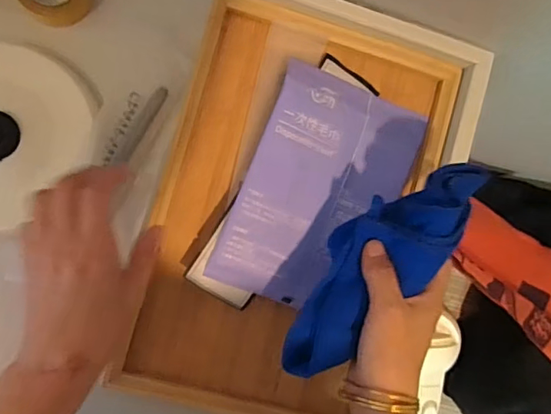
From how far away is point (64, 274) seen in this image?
302 mm

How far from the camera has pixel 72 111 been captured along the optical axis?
417mm

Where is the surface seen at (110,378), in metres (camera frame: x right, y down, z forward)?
(-0.127, 0.132, 0.402)

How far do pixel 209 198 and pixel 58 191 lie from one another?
14.3 centimetres

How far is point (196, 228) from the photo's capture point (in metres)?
0.434

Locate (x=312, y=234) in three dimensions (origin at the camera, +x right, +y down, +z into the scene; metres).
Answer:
(0.030, 0.022, 0.430)

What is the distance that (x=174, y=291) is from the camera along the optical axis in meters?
0.427

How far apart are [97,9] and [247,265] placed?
0.803ft

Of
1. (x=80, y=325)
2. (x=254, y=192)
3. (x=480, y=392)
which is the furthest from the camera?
(x=480, y=392)

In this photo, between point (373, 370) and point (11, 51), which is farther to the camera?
point (11, 51)

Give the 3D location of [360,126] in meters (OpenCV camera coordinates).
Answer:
(0.071, -0.067, 0.438)

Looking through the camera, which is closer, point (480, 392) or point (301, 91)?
point (301, 91)

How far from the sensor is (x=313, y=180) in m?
0.424

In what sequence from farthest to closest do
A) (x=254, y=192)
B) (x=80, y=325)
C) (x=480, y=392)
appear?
(x=480, y=392) > (x=254, y=192) > (x=80, y=325)

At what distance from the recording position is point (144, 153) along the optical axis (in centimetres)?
42.7

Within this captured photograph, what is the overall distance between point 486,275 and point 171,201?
0.426 m

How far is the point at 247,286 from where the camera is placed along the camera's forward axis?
421 mm

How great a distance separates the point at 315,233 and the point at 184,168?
0.121 metres

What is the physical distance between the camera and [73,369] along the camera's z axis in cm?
29.5

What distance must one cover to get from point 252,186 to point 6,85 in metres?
0.211

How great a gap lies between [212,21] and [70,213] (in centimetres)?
20.4

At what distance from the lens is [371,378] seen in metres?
0.323
